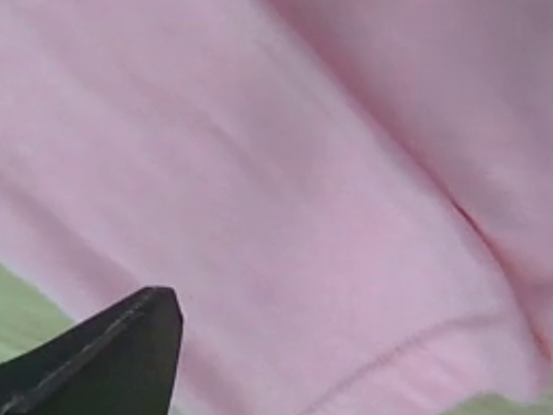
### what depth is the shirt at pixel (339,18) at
7.9 inches

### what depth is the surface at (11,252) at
10.1 inches

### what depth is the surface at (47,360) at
4.3 inches

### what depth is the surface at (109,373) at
4.6 inches

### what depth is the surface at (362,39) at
7.9 inches

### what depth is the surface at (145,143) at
9.0 inches

